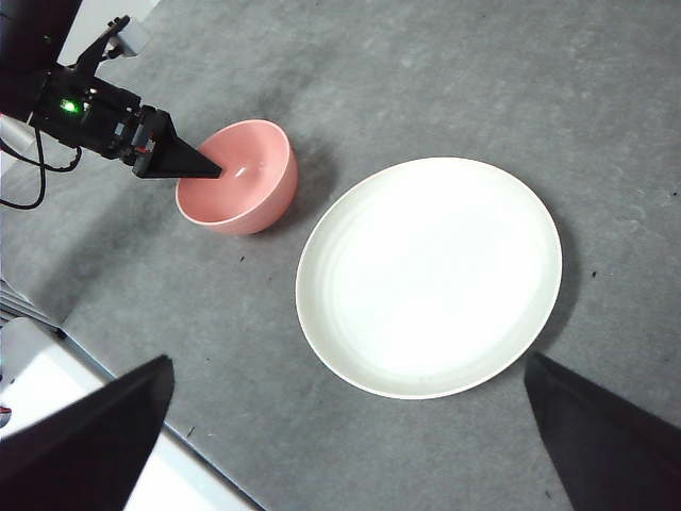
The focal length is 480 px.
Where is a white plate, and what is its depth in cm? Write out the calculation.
Location: (429, 277)
Endpoints: (306, 334), (553, 221)
Size in the image = sqrt((553 - 306)**2 + (334 - 221)**2) = 272 px
Physical size ~ 20.0 cm
Depth = focal length * physical size / size in the image = 480 * 20.0 / 272 = 35.3 cm
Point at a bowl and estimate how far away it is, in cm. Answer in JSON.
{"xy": [259, 207], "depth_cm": 41.4}
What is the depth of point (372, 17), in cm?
56.9
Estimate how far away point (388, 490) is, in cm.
31.8
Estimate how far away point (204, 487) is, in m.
0.363
